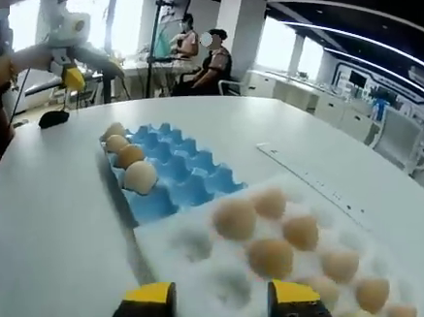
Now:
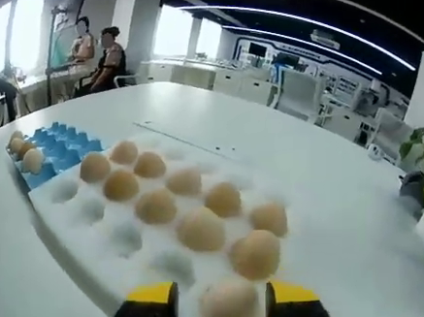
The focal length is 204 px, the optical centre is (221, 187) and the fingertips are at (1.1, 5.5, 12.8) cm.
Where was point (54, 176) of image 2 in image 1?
[173, 213]
